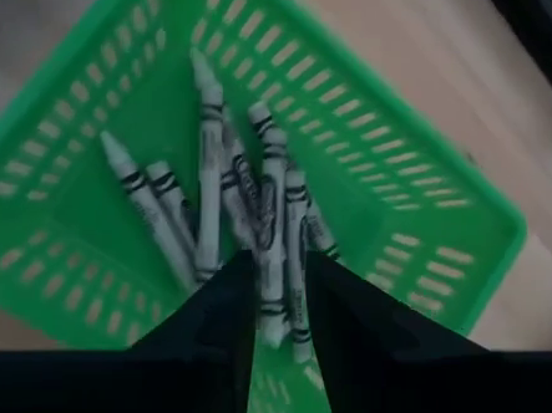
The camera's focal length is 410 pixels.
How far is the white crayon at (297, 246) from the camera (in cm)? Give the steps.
Physical size ≈ 8.3 cm
Edges: (295, 169), (301, 362)
Size in pixels = √((301 - 295)² + (362 - 169)²) = 193 px
Distance from the camera = focal length · physical size / size in pixels = 410 · 8.3 / 193 = 17.6 cm
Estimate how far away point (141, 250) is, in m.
0.160
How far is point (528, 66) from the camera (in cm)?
21.4
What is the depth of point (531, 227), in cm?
21.8
